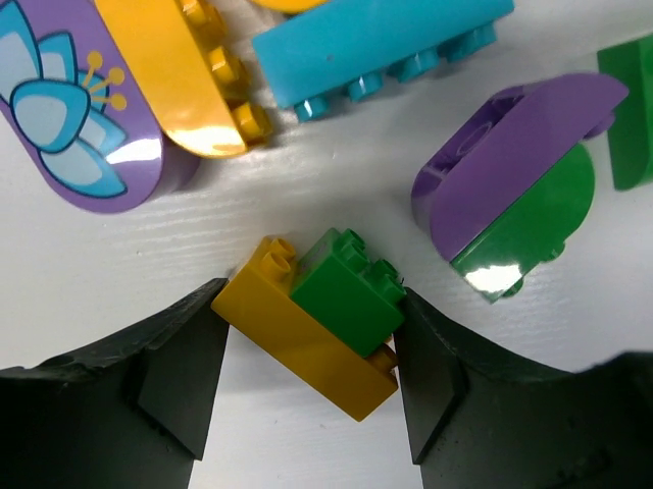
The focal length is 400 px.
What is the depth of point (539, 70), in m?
0.129
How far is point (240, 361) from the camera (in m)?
0.163
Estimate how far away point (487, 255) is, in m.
0.114
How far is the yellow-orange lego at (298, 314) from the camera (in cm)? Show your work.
True size ≈ 6.2 cm
Endpoints: (241, 269), (394, 391)
Size in the image = √((394 - 241)² + (391 - 269)²) = 196 px
Depth = focal length · true size / size in the image = 400 · 6.2 / 196 = 12.7 cm
